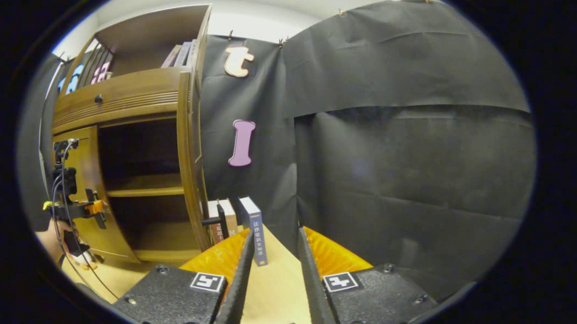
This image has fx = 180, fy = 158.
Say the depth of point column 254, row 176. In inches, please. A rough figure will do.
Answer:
Approx. 46 in.
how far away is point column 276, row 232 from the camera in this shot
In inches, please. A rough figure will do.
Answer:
Approx. 51 in.
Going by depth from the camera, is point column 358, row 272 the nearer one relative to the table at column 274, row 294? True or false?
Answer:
True.
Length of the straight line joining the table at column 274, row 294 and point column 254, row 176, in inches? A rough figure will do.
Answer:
Approx. 34 in.
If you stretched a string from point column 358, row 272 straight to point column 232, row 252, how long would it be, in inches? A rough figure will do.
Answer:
Approx. 3 in.
